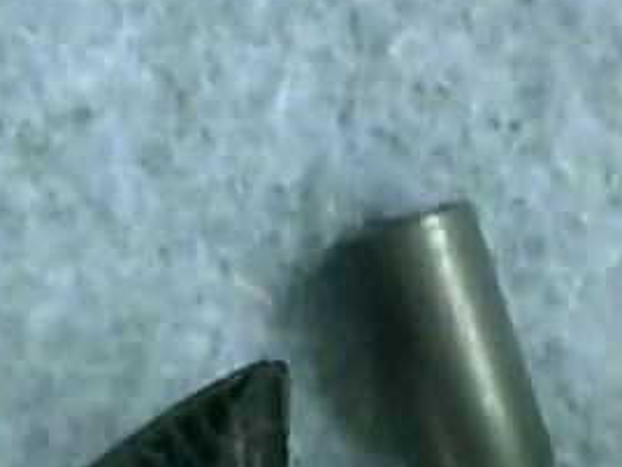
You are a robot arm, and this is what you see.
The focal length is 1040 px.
### If I'm looking through this camera, how far away is the dark cylindrical sleeve at (451, 358), in centimeters? Use a full sentence.
In camera coordinates, the dark cylindrical sleeve at (451, 358) has a depth of 12.0 centimeters.

### Estimate the distance that separates the point at (66, 24) and the dark cylindrical sleeve at (451, 358). I need it in centimeters. Use a full sentence.
The distance separating the point at (66, 24) and the dark cylindrical sleeve at (451, 358) is roughly 6.4 centimeters.

### Compute the depth of the point at (235, 42) in camera coordinates. I need it in centimeters. Use a full sentence.
The point at (235, 42) is at a depth of 13.4 centimeters.

### What's the camera depth reading for the point at (66, 24), in centimeters? Use a full sentence.
The point at (66, 24) is at a depth of 13.4 centimeters.

### From the camera, how far is the point at (184, 338), in centimeters? Use a full sentence.
Along the camera's viewing axis, the point at (184, 338) is 13.5 centimeters out.

### Compute the depth of the point at (597, 49) in camera coordinates. I need it in centimeters. Use a full sentence.
The point at (597, 49) lies at roughly 13.4 centimeters from the camera.

### Range to the point at (133, 47), in centimeters? Use a full sentence.
Along the camera's viewing axis, the point at (133, 47) is 13.4 centimeters out.

### depth from camera for the point at (569, 461)
I need it in centimeters. Use a full sentence.
The distance from the camera to the point at (569, 461) is 13.6 centimeters.

